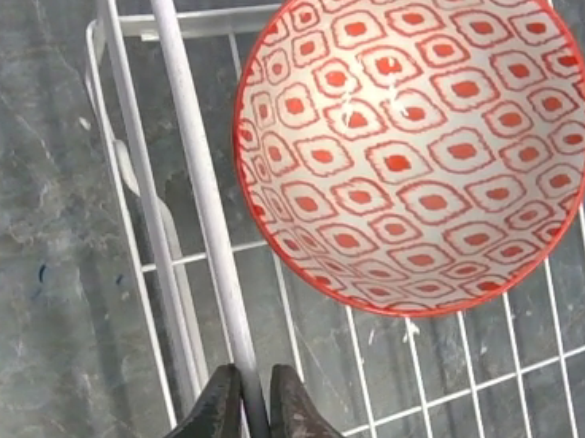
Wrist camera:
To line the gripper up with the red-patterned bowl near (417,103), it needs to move 5.5 centimetres to the right.
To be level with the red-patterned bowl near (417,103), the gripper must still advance 10.6 centimetres.
